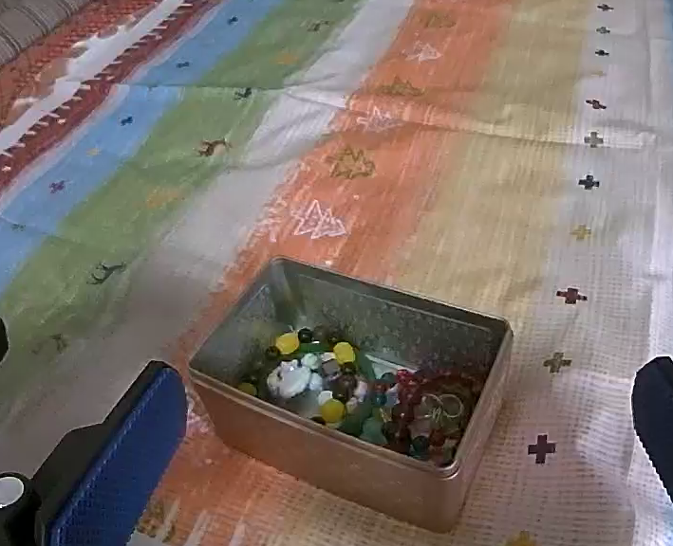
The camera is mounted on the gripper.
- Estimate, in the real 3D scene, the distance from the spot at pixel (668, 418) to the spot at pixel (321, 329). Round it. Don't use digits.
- Eleven inches.
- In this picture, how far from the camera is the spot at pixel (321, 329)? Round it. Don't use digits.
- Fourteen inches.
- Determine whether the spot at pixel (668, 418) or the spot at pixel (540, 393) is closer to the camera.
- The spot at pixel (668, 418).
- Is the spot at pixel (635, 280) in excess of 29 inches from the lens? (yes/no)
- No.
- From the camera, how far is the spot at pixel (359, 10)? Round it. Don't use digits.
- Twenty-six inches.
